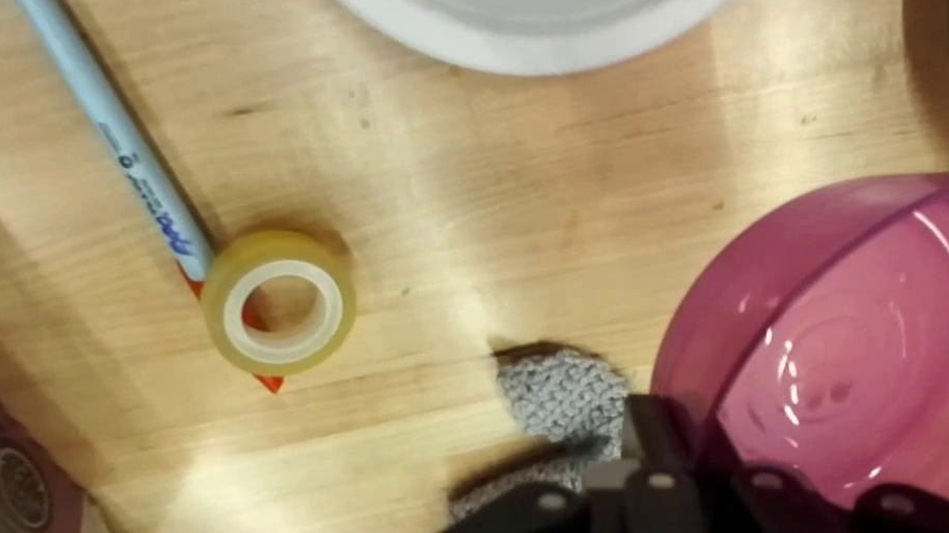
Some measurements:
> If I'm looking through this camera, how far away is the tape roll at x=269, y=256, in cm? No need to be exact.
Looks like 23 centimetres.
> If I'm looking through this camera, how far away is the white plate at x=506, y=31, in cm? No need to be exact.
Looks like 21 centimetres.
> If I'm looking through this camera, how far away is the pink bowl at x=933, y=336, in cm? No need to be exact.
Looks like 20 centimetres.
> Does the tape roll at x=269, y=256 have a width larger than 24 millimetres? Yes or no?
yes
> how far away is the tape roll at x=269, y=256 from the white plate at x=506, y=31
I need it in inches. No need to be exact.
About 4 inches, straight-line.
